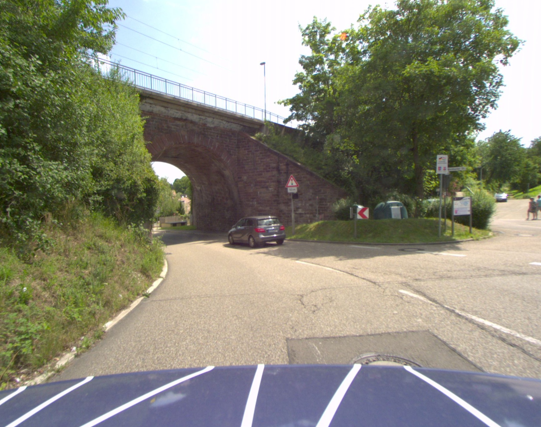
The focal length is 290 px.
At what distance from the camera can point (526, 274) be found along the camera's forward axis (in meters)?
6.36

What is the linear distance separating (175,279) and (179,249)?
8.71 meters

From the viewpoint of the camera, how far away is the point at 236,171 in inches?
911

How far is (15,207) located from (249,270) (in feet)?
19.8

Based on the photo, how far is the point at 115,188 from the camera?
8650mm

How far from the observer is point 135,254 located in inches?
322

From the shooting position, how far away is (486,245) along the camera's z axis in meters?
10.9

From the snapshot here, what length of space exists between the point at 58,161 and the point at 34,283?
3796 millimetres

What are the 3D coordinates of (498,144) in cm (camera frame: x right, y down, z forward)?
(4889, -1476, 6352)

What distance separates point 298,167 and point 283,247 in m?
8.85

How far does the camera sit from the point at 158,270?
341 inches

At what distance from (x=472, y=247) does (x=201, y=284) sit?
983 centimetres

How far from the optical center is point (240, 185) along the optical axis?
2320 cm

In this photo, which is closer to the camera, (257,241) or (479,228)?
(257,241)

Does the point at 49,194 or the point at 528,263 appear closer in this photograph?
the point at 49,194

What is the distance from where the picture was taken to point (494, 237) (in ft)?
43.0

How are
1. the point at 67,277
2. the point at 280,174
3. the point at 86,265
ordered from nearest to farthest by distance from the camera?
the point at 67,277 < the point at 86,265 < the point at 280,174

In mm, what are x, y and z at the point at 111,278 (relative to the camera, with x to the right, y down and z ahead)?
(-3230, 1323, 5632)

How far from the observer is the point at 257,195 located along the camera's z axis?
22.3 meters

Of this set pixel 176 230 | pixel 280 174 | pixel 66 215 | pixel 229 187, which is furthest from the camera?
pixel 176 230

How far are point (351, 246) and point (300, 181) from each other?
961 centimetres

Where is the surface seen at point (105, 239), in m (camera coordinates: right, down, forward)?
(-4.24, 0.66, 7.14)

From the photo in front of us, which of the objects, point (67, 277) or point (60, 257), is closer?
point (67, 277)
